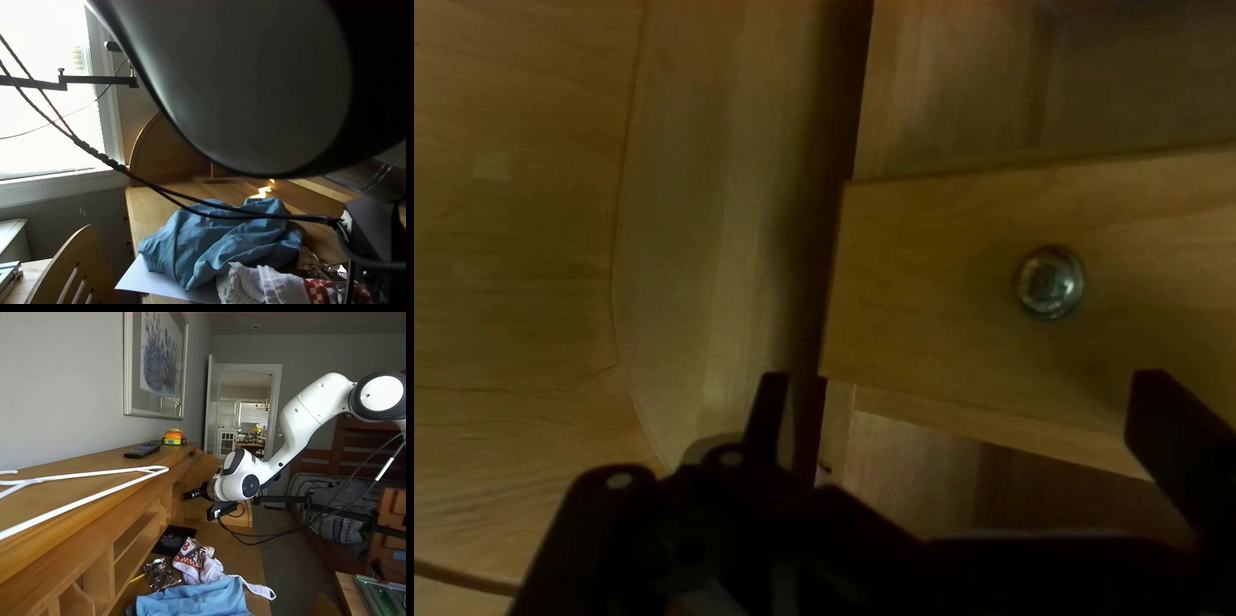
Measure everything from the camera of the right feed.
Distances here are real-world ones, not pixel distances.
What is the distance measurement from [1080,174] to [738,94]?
8.41 inches

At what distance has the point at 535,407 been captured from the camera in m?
0.288

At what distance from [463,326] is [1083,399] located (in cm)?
24.2

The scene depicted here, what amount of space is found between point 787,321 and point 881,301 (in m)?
0.145

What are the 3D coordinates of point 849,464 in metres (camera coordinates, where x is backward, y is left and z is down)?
(-0.268, -0.010, 0.067)

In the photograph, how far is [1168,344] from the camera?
0.164 metres

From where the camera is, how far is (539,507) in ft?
0.958

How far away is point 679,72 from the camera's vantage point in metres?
0.320

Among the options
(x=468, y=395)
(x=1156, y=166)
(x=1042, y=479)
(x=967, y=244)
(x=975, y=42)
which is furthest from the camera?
(x=1042, y=479)

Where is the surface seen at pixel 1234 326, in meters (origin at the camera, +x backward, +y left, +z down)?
(-0.154, -0.102, 0.005)

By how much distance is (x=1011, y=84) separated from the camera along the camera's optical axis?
1.094 feet

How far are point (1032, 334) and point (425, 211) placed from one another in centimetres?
23.6

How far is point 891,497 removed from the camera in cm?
28.8

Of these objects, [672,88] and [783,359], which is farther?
[783,359]

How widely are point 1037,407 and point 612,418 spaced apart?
0.211m

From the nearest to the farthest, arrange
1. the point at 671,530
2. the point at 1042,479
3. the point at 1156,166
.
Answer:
the point at 671,530, the point at 1156,166, the point at 1042,479

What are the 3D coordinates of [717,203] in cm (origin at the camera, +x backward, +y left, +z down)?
(-33.7, 5.7, -5.5)

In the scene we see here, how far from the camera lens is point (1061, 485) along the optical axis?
0.325 m

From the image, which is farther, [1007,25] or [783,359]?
[783,359]

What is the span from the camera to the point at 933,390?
0.218m

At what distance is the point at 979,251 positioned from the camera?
206 mm

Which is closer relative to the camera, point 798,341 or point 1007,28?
point 1007,28

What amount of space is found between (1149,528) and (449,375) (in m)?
0.321
